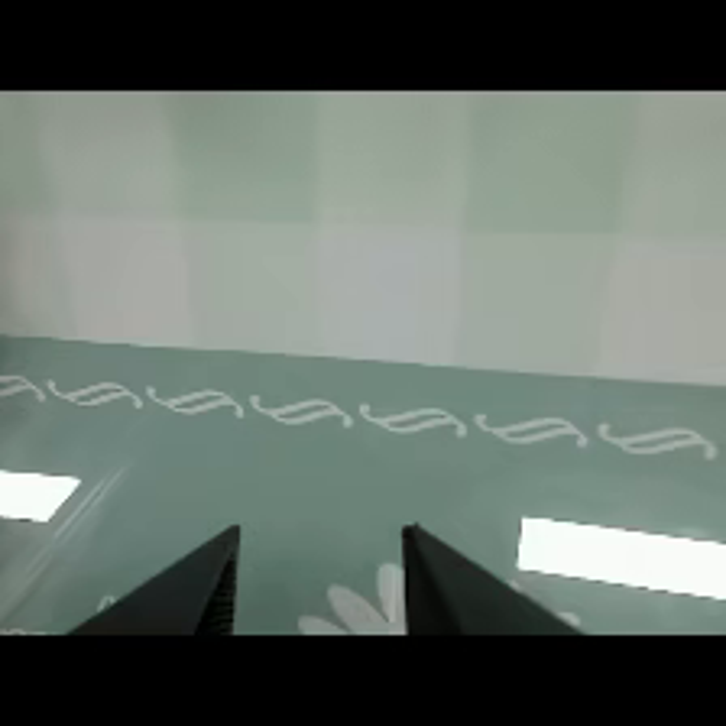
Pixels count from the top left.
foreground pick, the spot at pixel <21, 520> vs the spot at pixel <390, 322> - The spot at pixel <390, 322>
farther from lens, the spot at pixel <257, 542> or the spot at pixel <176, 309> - The spot at pixel <257, 542>
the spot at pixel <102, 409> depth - 0.259 meters
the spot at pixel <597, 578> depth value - 0.257 meters
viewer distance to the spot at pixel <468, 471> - 0.248 meters
